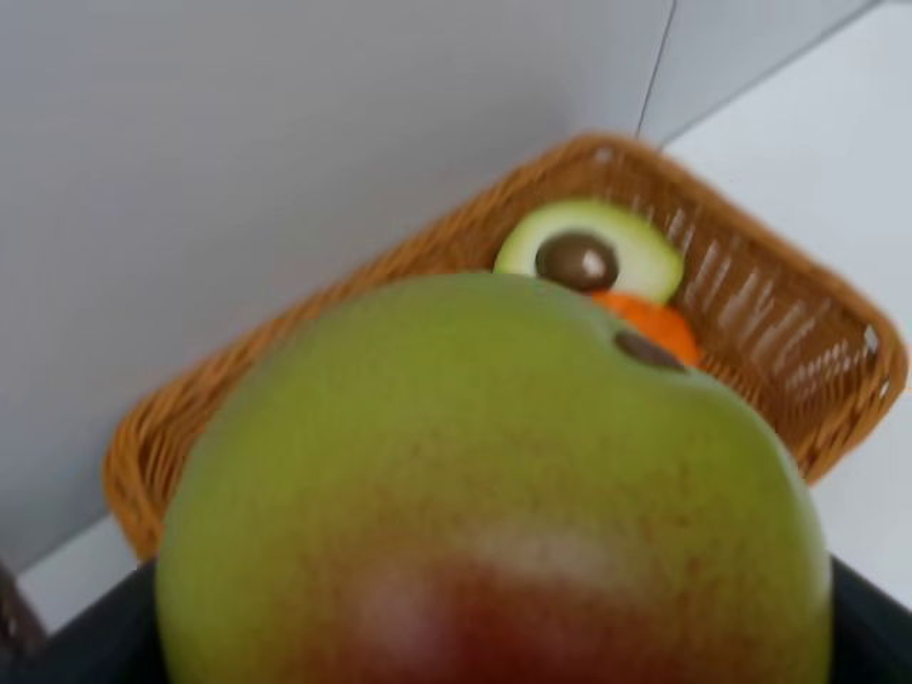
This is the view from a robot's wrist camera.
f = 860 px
### In this image, is the green-red pear @ (490, 485) less than 0.81 inches from the tips of the fingers?
(A) No
(B) Yes
A

